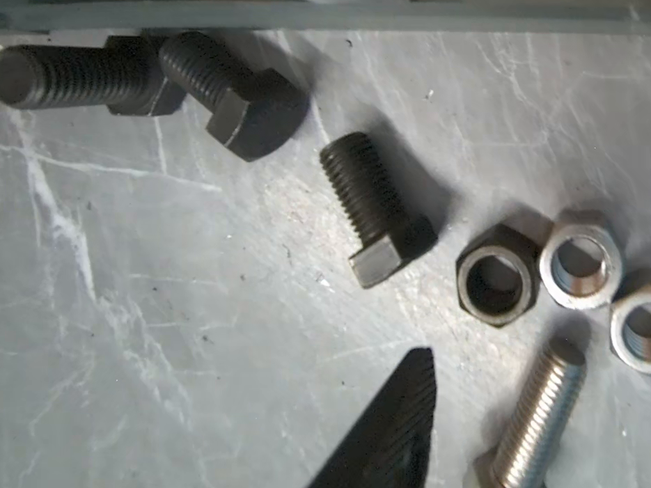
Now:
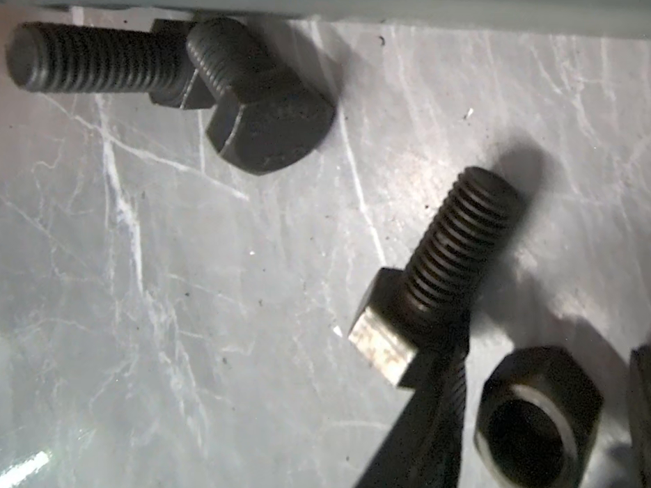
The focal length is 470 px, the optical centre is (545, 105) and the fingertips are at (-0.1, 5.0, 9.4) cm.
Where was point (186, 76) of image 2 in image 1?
[156, 85]
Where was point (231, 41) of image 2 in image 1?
[209, 51]
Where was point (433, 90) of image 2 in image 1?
[398, 78]
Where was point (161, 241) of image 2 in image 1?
[116, 246]
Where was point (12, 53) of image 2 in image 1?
out of view
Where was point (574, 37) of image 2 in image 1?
[507, 33]
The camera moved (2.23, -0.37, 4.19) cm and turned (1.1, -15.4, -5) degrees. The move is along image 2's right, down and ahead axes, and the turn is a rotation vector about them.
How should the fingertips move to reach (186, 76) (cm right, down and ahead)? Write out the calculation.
Match in image 1: (156, 85)
Lens distortion: small
With the camera's turn undone = (156, 85) rotated by (-1.1, 15.4, 5) degrees = (336, 73)
Parallax in x = 336 - 186 = 150 px
Pixels from centre = 336 - 545 = -209 px
Depth = (focal length * move right - pixels from centre * move ahead) / parallax = (470 * 2.23 - (-209) * 4.19) / 150 = (1048.1 - (-875.71)) / 150 = 1923.81 / 150 = 12.8 cm
Right of the camera = (x - centre x) * depth / focal length = (186 - 545) * 12.8 / 470 = -9.8 cm
Down from the camera = (y - centre y) * depth / focal length = (76 - 105) * 12.8 / 470 = -0.8 cm
Offset = (right, down, depth) - fingertips = (-9.8, -0.8, 12.8) - (-0.1, 5.0, 9.4) = (-9.7, -5.8, 3.4) cm
Between the fingers? no
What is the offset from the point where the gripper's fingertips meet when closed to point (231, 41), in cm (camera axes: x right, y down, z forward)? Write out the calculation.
Match in image 1: (209, 51)
Lens distortion: small
With the camera's turn undone = (209, 51) rotated by (-1.1, 15.4, 5) degrees = (377, 47)
Parallax in x = 377 - 231 = 146 px
Pixels from centre = 377 - 545 = -168 px
Depth = (focal length * move right - pixels from centre * move ahead) / parallax = (470 * 2.23 - (-168) * 4.19) / 146 = (1048.1 - (-703.92)) / 146 = 1752.02 / 146 = 12.0 cm
Right of the camera = (x - centre x) * depth / focal length = (231 - 545) * 12.0 / 470 = -8.0 cm
Down from the camera = (y - centre y) * depth / focal length = (41 - 105) * 12.0 / 470 = -1.6 cm
Offset = (right, down, depth) - fingertips = (-8.0, -1.6, 12.0) - (-0.1, 5.0, 9.4) = (-7.9, -6.6, 2.6) cm
Between the fingers? no
